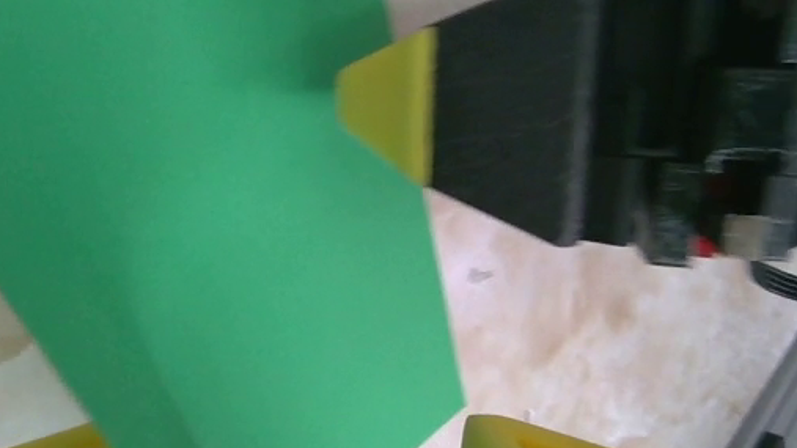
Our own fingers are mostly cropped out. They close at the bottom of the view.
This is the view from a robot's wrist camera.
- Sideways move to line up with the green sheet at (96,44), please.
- That's 5.1 cm to the left.
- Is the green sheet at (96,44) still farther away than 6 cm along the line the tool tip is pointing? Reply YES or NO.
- YES.
